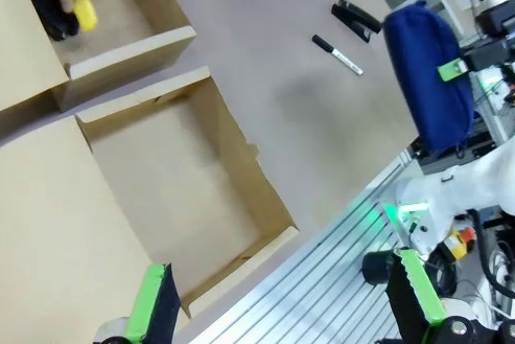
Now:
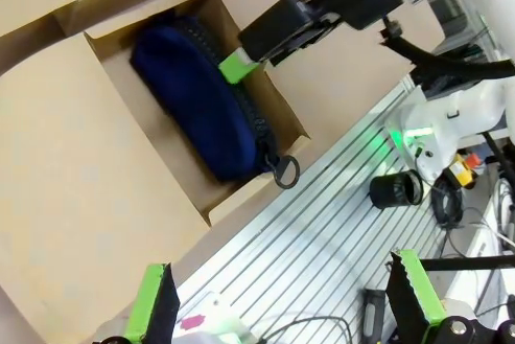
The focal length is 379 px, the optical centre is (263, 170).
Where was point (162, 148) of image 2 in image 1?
[151, 231]
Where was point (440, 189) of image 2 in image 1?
[433, 264]
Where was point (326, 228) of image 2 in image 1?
[316, 305]
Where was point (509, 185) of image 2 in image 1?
[504, 255]
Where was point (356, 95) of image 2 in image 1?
[350, 176]
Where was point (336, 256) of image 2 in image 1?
[326, 332]
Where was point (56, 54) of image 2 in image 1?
[48, 136]
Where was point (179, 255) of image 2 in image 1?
hidden
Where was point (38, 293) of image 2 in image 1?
out of view
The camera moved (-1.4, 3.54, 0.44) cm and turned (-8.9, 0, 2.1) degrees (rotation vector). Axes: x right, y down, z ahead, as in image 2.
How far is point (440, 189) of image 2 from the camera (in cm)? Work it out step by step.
Match in image 1: (433, 264)
Lens distortion: too large to triangulate
Estimated depth ≈ 102.6 cm
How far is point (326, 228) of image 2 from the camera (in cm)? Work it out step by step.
Match in image 1: (316, 305)
Lens distortion: too large to triangulate
Estimated depth ≈ 77.6 cm
